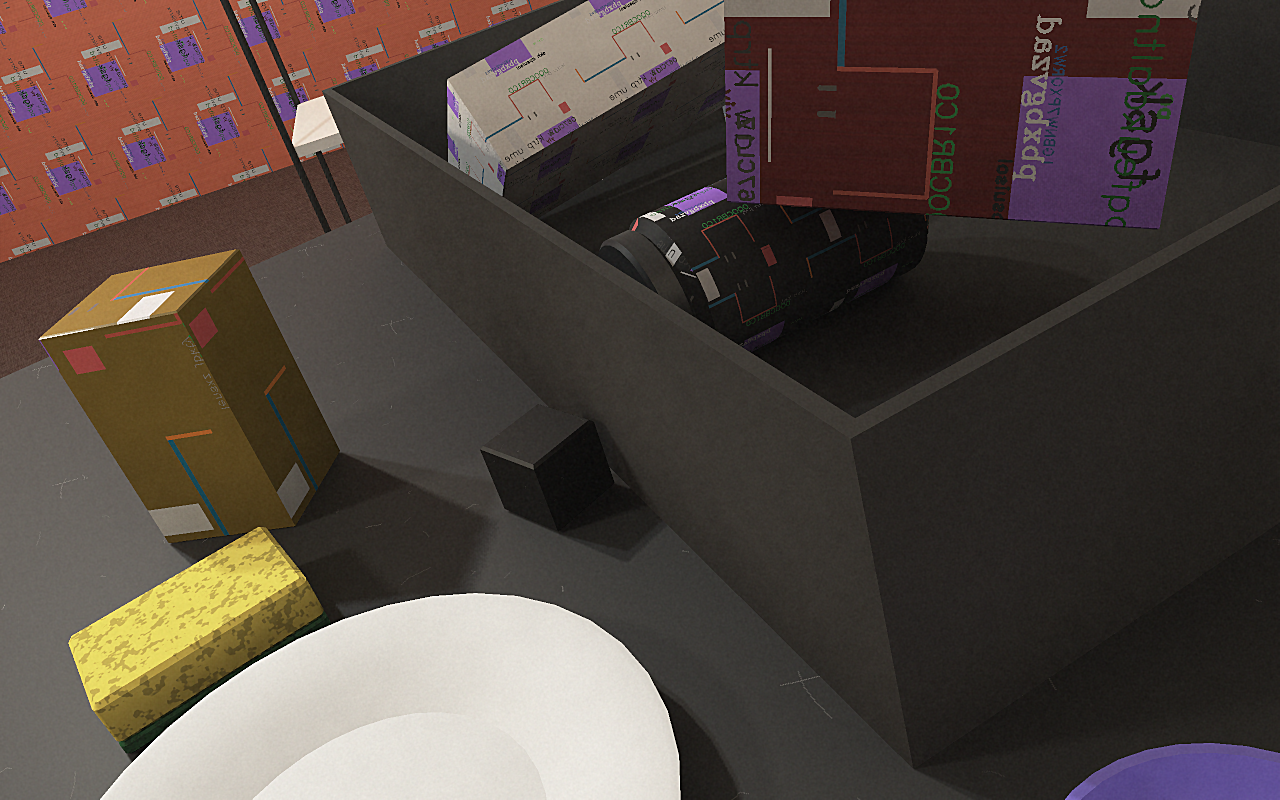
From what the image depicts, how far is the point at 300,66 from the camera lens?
12.091 feet

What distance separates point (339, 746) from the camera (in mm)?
373

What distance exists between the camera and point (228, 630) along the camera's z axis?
41.0 centimetres

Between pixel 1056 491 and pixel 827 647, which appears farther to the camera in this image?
pixel 827 647

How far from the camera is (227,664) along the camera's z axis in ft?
1.359

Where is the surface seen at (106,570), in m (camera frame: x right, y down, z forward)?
(-0.258, 0.083, 0.518)

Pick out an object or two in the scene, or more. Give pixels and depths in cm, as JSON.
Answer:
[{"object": "box", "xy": [585, 96], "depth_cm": 60.4}, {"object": "cube", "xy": [548, 466], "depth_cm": 43.7}]

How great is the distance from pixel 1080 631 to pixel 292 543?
34.1 centimetres

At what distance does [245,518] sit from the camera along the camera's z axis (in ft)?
1.663

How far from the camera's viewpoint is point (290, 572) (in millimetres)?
428

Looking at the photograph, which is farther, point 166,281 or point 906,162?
point 166,281

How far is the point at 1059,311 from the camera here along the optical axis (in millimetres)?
271

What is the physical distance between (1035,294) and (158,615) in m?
0.409

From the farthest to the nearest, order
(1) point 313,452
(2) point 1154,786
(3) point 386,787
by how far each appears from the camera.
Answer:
(1) point 313,452
(3) point 386,787
(2) point 1154,786

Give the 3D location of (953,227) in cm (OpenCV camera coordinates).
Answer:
(17.1, -9.4, 58.2)

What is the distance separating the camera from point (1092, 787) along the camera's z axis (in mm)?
267

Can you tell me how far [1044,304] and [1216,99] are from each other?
19.6 centimetres

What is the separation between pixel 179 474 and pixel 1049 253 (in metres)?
0.433
